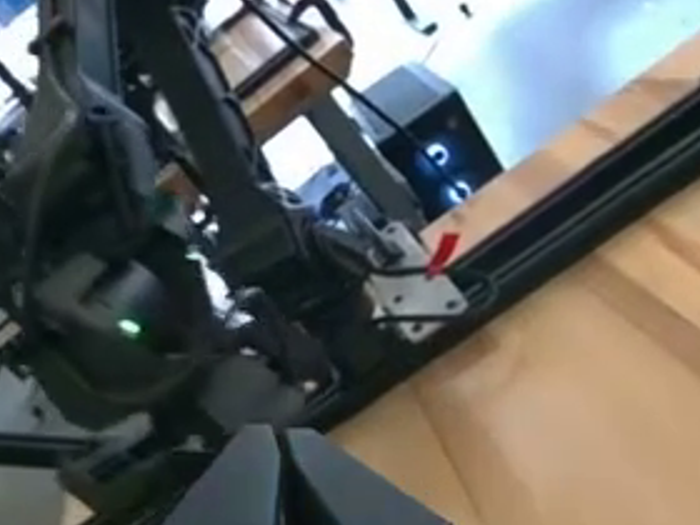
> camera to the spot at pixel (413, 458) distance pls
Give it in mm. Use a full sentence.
The spot at pixel (413, 458) has a depth from the camera of 558 millimetres.
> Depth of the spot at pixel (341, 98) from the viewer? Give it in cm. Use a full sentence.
The spot at pixel (341, 98) has a depth from the camera of 175.5 centimetres.
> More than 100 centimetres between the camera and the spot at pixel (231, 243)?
no
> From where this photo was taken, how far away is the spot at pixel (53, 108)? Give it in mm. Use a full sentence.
The distance from the camera to the spot at pixel (53, 108) is 428 millimetres.
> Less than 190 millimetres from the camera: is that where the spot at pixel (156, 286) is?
no
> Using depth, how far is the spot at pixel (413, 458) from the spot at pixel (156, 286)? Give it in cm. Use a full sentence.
The segment joining the spot at pixel (413, 458) and the spot at pixel (156, 286) has a length of 23.9 centimetres.
